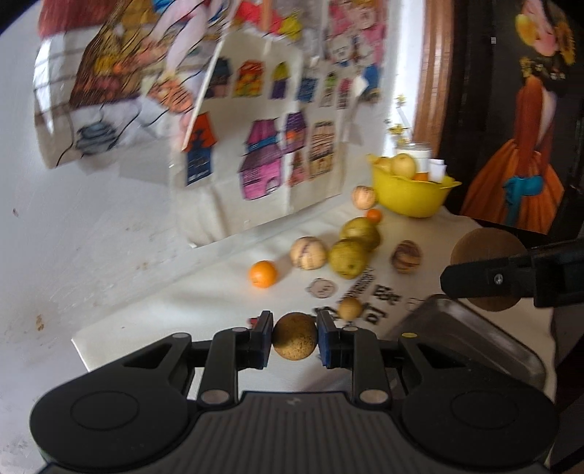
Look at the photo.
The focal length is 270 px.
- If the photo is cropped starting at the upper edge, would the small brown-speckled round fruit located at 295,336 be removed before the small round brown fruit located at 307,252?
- No.
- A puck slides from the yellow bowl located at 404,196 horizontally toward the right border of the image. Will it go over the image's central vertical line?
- No.
